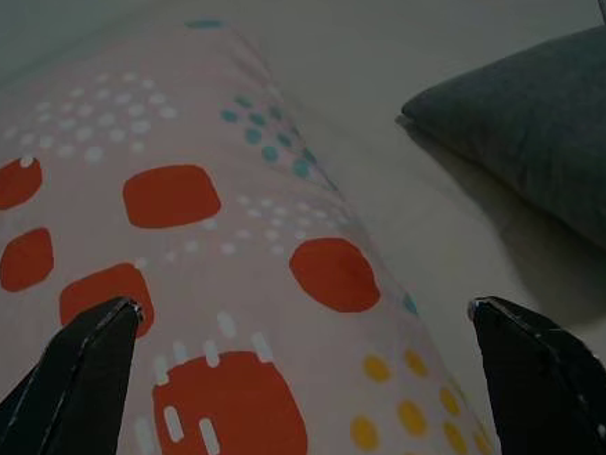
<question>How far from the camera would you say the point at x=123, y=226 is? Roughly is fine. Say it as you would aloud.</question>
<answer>three hundred forty-five millimetres</answer>
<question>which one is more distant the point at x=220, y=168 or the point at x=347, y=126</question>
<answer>the point at x=347, y=126</answer>
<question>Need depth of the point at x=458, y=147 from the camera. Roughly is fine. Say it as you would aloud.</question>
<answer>five hundred four millimetres</answer>
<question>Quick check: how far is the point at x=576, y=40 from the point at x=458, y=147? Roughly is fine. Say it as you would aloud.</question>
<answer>one hundred sixteen millimetres</answer>
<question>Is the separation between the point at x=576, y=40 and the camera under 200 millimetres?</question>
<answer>no</answer>
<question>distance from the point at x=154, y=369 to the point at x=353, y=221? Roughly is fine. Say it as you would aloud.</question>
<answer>one hundred seventy-eight millimetres</answer>
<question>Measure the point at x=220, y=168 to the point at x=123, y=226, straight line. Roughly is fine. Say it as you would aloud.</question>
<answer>seventy-seven millimetres</answer>
